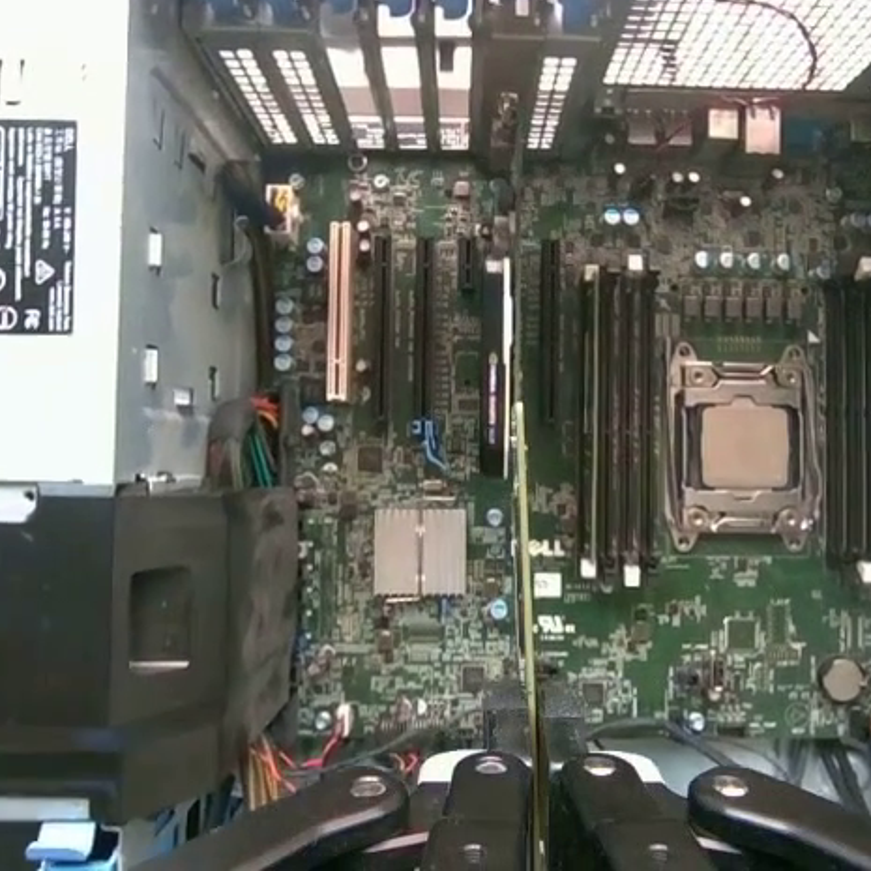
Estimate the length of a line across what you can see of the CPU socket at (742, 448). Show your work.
Actual span ~ 8.5 cm
Endpoints: (741, 363), (744, 535)
Span in the image = sqrt((744 - 741)**2 + (535 - 363)**2) = 172 px
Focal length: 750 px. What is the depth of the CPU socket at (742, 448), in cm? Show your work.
Depth = focal length * actual span / span in the image = 750 * 8.5 / 172 = 37.1 cm
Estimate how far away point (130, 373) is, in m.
0.228
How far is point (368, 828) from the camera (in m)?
0.100
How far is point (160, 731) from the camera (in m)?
0.226
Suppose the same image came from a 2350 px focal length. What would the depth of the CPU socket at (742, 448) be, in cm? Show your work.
Depth = focal length * actual span / span in the image = 2350 * 8.5 / 172 = 116.1 cm
